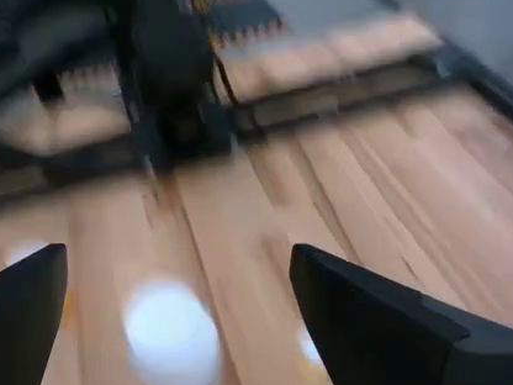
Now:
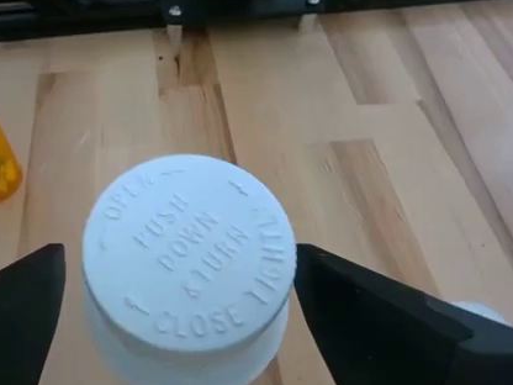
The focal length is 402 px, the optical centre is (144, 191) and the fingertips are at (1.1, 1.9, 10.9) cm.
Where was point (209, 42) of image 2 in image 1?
[175, 180]
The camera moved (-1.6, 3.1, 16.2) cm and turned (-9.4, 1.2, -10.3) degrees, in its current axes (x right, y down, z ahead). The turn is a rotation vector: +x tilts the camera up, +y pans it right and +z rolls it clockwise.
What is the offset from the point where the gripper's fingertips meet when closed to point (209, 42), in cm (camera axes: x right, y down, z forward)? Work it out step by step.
Match in image 1: (175, 180)
Lens distortion: small
With the camera's turn undone = (175, 180) rotated by (9.4, -1.2, 10.3) degrees = (174, 119)
Shift in y = 119 − 42 = 77 px
Pixels from centre = 119 − 191 = -72 px
Depth = (focal length × move down − pixels from centre × move ahead) ÷ shift = (402 × 3.1 − (-72) × 16.2) ÷ 77 = (1246.2 − (-1166.4)) ÷ 77 = 2412.6 ÷ 77 = 31.3 cm
Right of the camera = (x − centre x) × depth ÷ focal length = (209 − 144) × 31.3 ÷ 402 = 5.1 cm
Down from the camera = (y − centre y) × depth ÷ focal length = (42 − 191) × 31.3 ÷ 402 = -11.6 cm
Offset = (right, down, depth) − fingertips = (5.1, -11.6, 31.3) − (1.1, 1.9, 10.9) = (4.0, -13.5, 20.4) cm
If I closed now, would that point be between the fingertips? no
